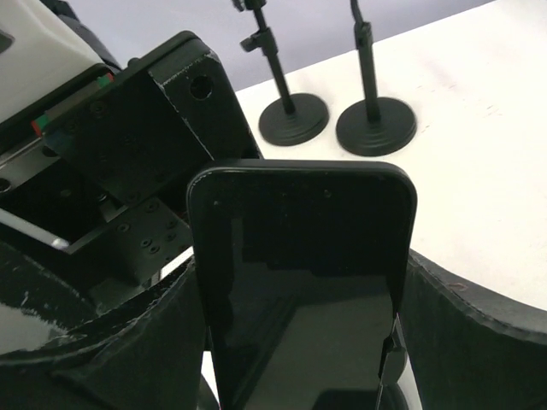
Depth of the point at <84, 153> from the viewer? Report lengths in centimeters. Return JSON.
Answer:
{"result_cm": 12.8}
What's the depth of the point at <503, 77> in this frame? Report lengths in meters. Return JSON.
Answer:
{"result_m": 0.503}
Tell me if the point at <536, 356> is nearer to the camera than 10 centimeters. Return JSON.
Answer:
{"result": true}
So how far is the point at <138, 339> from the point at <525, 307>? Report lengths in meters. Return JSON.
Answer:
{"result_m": 0.089}
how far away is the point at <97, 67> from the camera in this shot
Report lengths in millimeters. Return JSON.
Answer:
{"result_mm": 124}
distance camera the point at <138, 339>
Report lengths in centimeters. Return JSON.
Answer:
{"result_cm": 7.2}
